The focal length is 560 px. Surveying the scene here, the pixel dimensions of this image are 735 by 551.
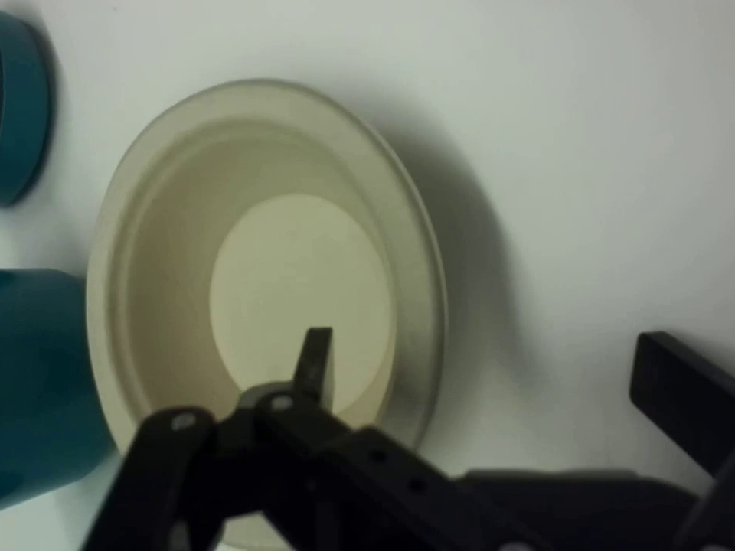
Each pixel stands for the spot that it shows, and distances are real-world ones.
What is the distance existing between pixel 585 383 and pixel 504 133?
8.0 centimetres

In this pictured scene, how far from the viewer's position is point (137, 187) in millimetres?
216

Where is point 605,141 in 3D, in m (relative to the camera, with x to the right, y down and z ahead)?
(0.069, -0.039, 0.162)

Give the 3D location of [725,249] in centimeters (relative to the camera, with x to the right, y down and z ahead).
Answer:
(9.4, -0.7, 14.7)

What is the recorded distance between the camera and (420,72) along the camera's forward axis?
0.627 ft

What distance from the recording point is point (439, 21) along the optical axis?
18.7cm

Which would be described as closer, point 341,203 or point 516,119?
point 516,119

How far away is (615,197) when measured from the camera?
0.161m

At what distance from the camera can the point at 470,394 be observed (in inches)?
7.23

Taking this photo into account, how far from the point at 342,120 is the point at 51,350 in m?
0.167

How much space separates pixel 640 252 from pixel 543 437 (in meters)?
0.062

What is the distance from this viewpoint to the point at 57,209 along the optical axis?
0.303 m

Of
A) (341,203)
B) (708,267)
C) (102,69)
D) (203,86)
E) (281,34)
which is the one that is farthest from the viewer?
(102,69)

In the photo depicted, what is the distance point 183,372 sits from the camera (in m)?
0.234

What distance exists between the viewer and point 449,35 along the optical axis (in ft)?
0.608

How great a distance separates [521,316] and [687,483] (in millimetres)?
63

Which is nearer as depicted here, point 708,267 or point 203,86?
point 708,267

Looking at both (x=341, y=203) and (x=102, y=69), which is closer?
(x=341, y=203)

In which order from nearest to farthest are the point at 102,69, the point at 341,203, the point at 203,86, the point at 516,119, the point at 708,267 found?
the point at 708,267 → the point at 516,119 → the point at 341,203 → the point at 203,86 → the point at 102,69

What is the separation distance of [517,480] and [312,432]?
37mm

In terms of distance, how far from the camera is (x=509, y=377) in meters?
0.177

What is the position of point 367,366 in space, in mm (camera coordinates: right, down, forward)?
(0, 33, 199)

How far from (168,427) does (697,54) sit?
6.27 inches
